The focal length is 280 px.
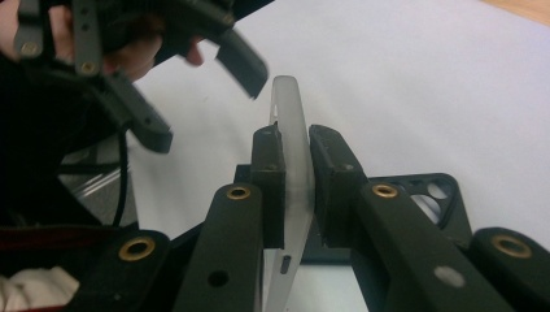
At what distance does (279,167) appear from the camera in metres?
0.077

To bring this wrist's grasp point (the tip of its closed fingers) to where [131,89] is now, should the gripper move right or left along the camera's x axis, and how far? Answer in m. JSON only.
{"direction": "left", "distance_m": 0.074}

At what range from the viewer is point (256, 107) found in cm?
36.4

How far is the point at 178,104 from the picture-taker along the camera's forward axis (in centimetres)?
41.2

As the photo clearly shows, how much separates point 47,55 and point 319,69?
0.989 feet

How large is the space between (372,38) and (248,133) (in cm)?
21.0

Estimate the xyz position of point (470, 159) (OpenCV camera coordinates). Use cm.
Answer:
(17.5, 0.3, 25.0)

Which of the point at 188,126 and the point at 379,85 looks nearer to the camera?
the point at 379,85

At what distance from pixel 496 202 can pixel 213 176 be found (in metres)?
0.267

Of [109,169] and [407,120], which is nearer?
[407,120]

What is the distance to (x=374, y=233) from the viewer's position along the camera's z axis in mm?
64

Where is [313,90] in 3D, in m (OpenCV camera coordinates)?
(0.048, -0.081, 0.352)

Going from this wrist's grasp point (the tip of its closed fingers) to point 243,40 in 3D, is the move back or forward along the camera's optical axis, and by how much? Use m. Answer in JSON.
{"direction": "forward", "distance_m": 0.061}

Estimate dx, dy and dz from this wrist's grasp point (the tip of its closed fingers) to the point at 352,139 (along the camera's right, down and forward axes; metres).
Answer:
(0.073, -0.023, 0.184)

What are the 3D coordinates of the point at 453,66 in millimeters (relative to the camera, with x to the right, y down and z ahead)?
(199, -99, 311)

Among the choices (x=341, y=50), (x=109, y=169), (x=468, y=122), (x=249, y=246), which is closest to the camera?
(x=249, y=246)

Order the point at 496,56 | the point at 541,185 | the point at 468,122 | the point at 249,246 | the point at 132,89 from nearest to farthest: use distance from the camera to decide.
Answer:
the point at 249,246, the point at 132,89, the point at 541,185, the point at 468,122, the point at 496,56

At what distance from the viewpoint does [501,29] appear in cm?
32.1

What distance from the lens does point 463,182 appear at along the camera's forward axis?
0.240 meters

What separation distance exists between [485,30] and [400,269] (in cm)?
39.2

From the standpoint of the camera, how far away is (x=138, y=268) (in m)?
0.053

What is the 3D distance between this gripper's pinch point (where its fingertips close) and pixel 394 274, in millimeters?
62

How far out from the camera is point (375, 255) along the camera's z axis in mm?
64

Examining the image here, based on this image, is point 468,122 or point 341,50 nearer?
point 468,122

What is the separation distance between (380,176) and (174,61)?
39.0 cm

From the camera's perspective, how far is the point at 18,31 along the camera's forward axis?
12.3 cm

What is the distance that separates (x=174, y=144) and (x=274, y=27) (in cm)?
24.7
